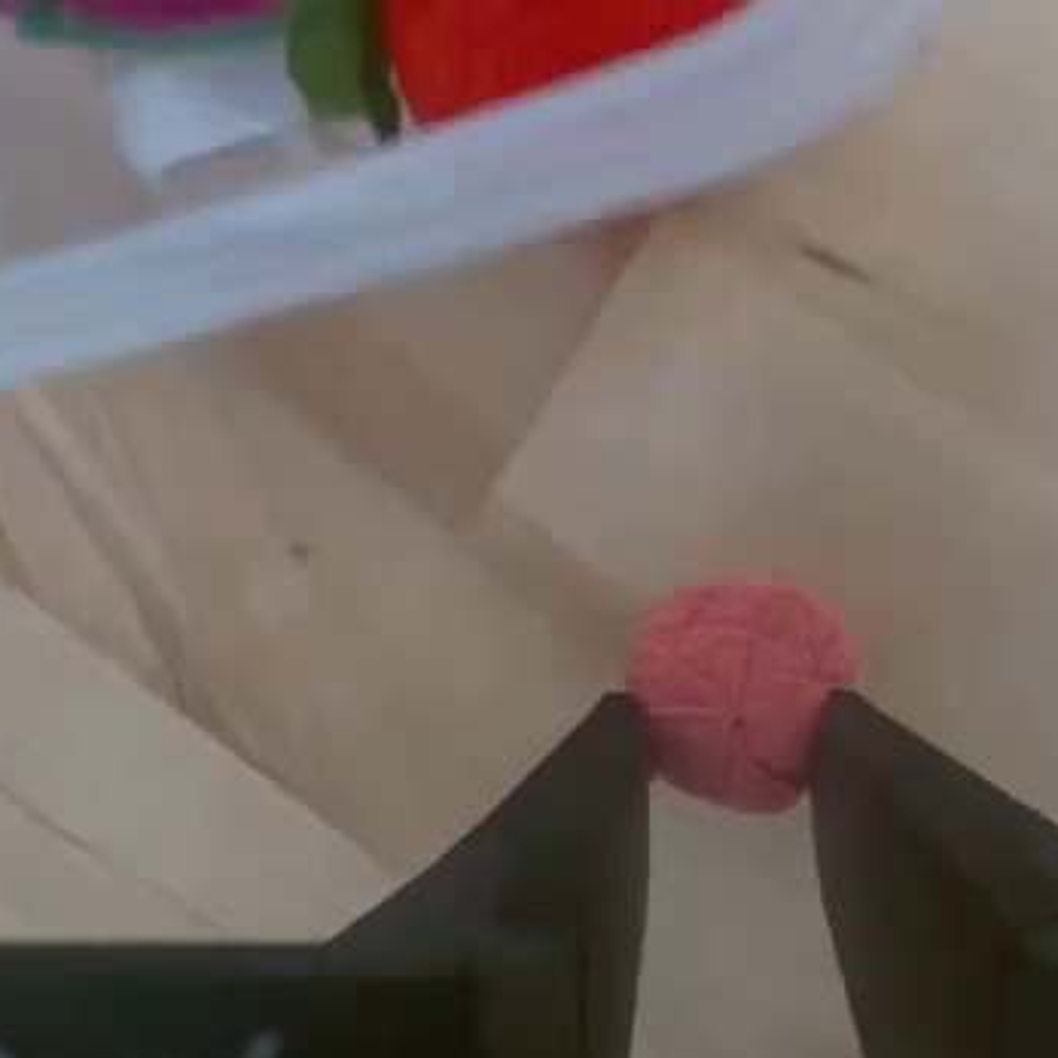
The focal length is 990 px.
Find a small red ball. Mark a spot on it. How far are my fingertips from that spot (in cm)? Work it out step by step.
Where the fingertips would meet: pixel (735, 722), depth ≈ 10.9 cm
Small red ball: pixel (748, 654), depth ≈ 10.6 cm
Ahead = object depth − fingertip depth = 10.6 − 10.9 = -0.3 cm
Right of the fingertips ≈ 0.1 cm
Down from the fingertips ≈ -0.8 cm
Straight-line distance = √(ahead² + right² + down²) = √((-0.3)² + 0.1² + (-0.8)²) = 0.9 cm
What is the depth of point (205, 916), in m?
0.15
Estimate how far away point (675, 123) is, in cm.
11.0
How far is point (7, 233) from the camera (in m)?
0.14
